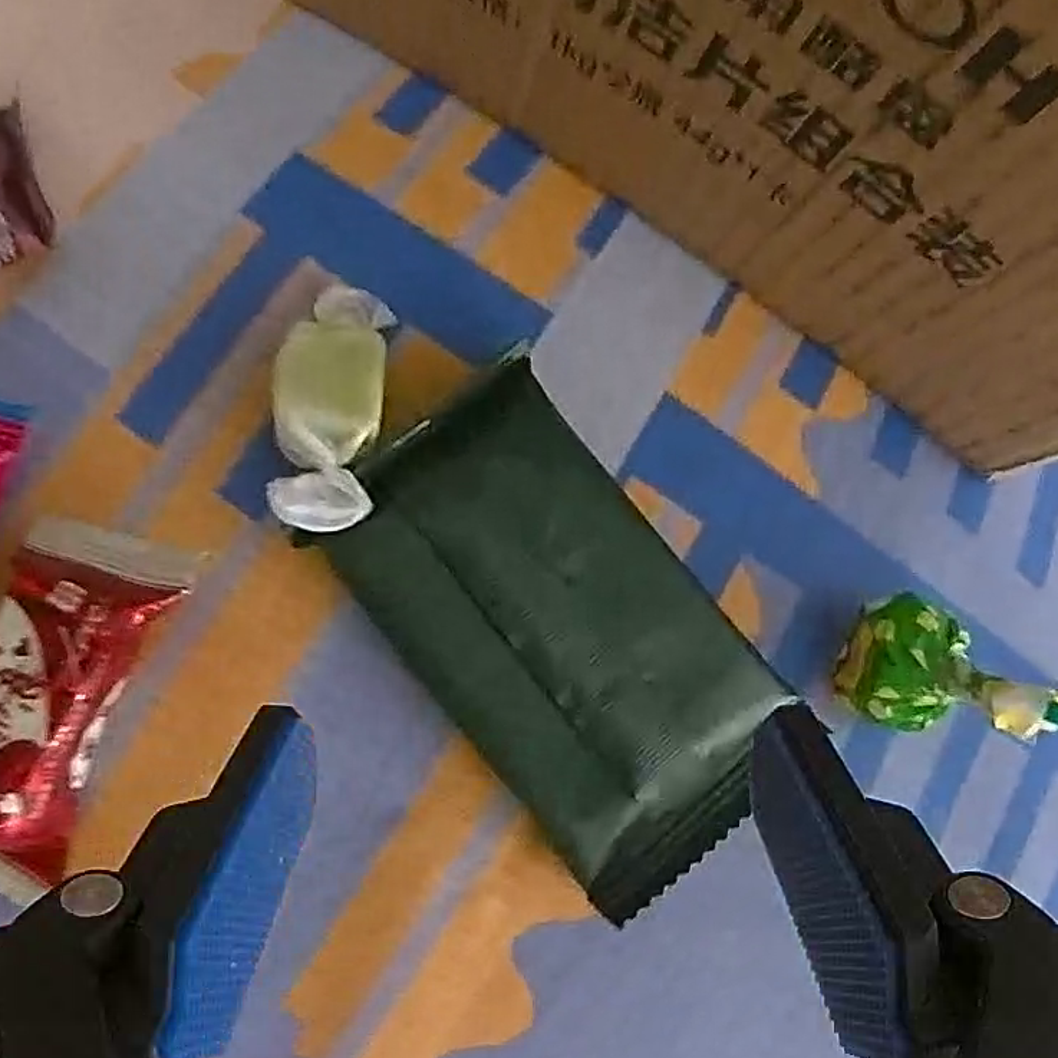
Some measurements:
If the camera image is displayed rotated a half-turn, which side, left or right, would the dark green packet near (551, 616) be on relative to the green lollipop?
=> right
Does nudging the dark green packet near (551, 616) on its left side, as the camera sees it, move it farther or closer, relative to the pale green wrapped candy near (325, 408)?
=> farther
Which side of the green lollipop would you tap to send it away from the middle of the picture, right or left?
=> left
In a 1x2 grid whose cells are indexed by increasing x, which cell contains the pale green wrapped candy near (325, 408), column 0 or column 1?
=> column 0
